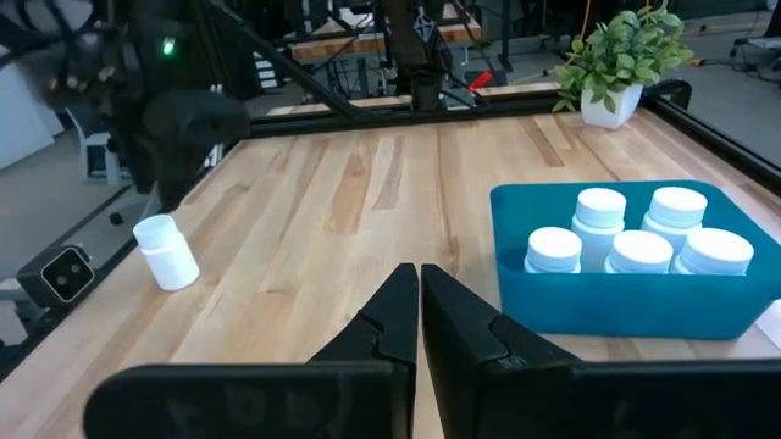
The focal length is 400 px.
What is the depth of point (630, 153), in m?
0.541
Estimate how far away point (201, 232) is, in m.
0.498
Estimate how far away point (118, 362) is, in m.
0.333
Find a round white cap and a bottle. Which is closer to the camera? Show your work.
Round white cap: at (554, 243), depth ~ 28.7 cm
Bottle: at (164, 245), depth ~ 37.9 cm
Compare the depths: 28.7 < 37.9
Answer: round white cap
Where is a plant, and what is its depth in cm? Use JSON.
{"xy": [622, 59], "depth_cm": 53.2}
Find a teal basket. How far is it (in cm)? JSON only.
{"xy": [627, 305], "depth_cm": 27.4}
